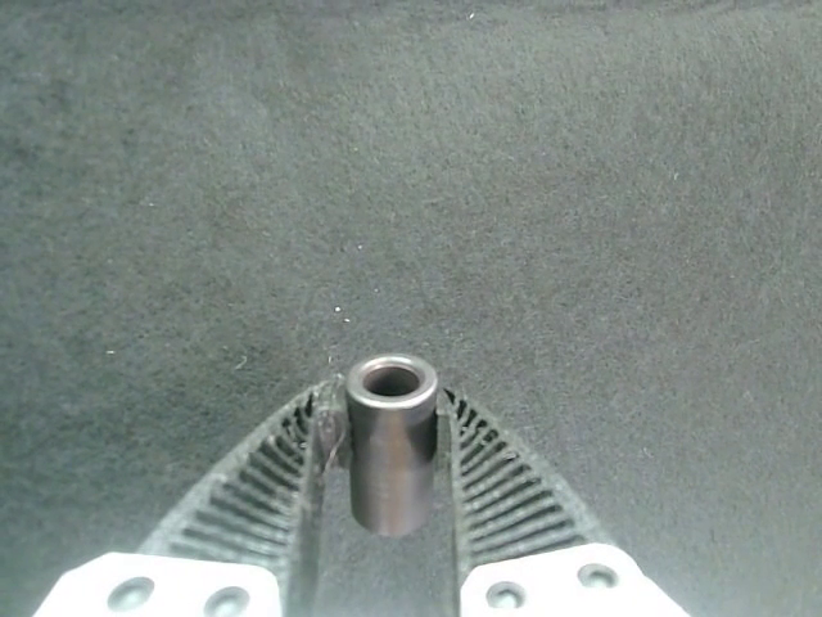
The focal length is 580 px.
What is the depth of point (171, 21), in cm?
17.1
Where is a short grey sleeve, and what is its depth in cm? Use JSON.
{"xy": [392, 444], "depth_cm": 11.9}
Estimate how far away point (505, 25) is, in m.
0.214
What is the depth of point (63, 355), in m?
0.140
